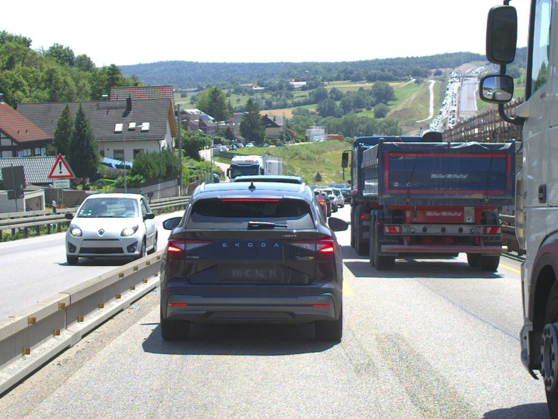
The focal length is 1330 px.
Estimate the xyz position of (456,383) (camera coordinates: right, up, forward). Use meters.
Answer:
(1.41, -1.37, 10.58)

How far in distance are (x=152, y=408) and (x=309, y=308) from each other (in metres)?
3.07

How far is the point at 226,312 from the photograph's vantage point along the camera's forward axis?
12.2 m

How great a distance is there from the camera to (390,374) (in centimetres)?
1119

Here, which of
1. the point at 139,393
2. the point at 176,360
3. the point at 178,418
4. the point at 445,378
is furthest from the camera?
the point at 176,360

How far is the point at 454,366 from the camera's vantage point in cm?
1168

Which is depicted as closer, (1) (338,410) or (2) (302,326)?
(1) (338,410)

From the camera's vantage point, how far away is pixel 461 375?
11.1 metres

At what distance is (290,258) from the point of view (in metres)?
12.2

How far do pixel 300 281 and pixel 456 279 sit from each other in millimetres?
11633

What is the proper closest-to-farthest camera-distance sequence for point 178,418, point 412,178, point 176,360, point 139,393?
point 178,418
point 139,393
point 176,360
point 412,178

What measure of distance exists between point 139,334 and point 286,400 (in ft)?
15.3

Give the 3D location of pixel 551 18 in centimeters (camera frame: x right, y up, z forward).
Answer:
(181, 126, 889)

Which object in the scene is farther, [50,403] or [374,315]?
[374,315]

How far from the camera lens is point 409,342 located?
13510 millimetres

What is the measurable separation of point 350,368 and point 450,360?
106cm

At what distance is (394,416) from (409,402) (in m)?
0.72

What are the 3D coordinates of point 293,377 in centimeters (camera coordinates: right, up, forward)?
(12, -137, 1099)

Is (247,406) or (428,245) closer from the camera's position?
(247,406)

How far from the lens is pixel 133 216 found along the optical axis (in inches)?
1137

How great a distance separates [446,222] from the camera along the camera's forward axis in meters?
24.8

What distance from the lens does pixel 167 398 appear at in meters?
9.90

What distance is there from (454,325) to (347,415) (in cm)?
638
